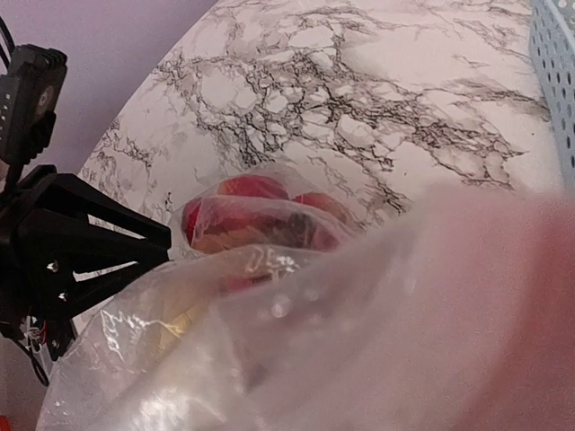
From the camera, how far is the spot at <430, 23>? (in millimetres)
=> The depth is 247 millimetres.
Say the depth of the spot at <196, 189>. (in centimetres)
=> The camera is 29.9 centimetres from the spot at <196, 189>.
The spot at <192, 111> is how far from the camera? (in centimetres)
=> 35.1 centimetres, roughly.
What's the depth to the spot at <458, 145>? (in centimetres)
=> Around 20.2 centimetres.
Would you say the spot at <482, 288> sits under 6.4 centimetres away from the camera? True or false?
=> false
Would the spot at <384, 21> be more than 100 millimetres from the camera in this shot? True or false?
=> true
